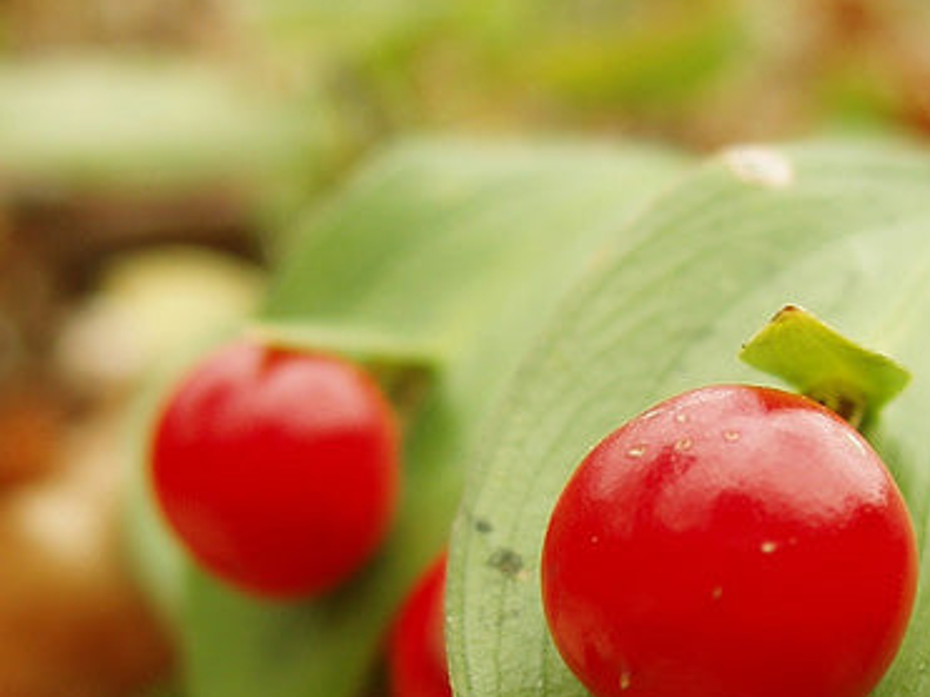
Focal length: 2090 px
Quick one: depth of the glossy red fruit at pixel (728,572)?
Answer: 65 millimeters.
